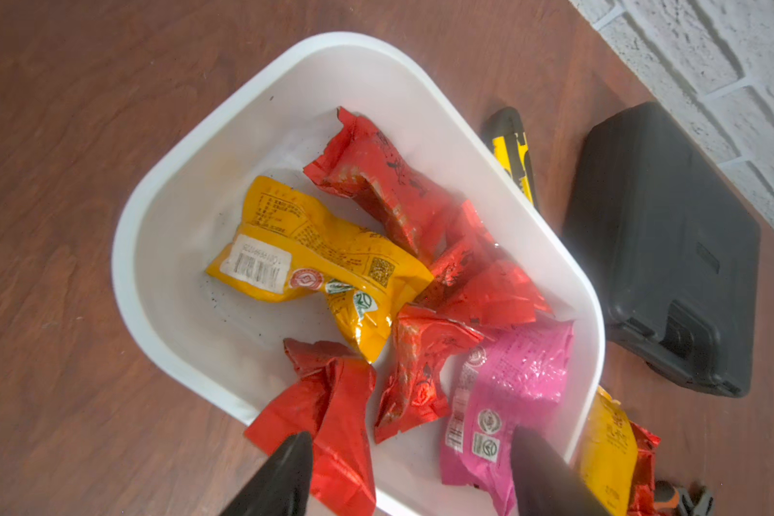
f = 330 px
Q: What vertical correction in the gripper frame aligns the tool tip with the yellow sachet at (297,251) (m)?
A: 0.022 m up.
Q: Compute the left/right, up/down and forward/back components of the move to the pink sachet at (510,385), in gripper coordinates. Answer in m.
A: 0.063 m right; 0.081 m down; 0.094 m forward.
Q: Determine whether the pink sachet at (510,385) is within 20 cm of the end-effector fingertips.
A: Yes.
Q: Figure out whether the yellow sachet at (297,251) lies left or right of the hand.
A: Left.
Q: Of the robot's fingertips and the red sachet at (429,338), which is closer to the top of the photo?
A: The red sachet at (429,338).
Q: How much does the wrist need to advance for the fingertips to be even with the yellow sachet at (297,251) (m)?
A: ~0.072 m.
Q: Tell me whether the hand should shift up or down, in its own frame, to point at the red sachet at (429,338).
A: Down.
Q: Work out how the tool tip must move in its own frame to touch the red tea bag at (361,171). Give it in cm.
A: 2.8 cm left; 4.8 cm up; 10.8 cm forward.
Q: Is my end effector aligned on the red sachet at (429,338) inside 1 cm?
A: No.
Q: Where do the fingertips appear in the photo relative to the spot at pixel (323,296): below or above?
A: Below.
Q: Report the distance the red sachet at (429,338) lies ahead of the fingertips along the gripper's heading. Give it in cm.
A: ~7.3 cm.
